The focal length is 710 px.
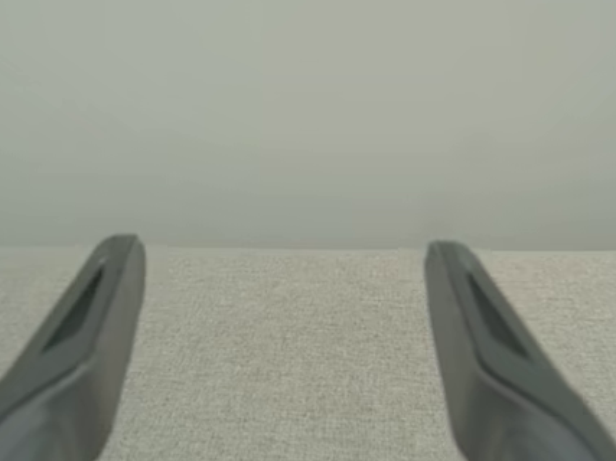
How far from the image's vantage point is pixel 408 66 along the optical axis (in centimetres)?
62.6

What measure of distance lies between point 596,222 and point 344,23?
0.963ft

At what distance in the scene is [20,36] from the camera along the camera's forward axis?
668 millimetres

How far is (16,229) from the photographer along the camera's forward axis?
784 millimetres

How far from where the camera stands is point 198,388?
13.89 inches

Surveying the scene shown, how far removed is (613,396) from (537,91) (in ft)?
1.129

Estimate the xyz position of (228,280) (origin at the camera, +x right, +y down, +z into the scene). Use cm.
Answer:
(-5.1, 3.2, 45.9)

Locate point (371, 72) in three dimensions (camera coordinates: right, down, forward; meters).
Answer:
(0.057, -0.141, 0.632)

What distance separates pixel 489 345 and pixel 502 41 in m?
0.561

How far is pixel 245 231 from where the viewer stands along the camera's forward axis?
0.732 metres

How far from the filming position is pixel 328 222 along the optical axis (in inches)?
27.98

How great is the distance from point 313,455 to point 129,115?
0.470m

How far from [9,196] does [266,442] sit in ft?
1.832

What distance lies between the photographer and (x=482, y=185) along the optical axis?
667mm

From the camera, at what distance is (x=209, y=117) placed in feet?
2.223

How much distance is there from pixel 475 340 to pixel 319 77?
1.880 ft

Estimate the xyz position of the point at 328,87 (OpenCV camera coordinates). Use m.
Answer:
(0.018, -0.131, 0.644)

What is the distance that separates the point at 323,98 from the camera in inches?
25.62
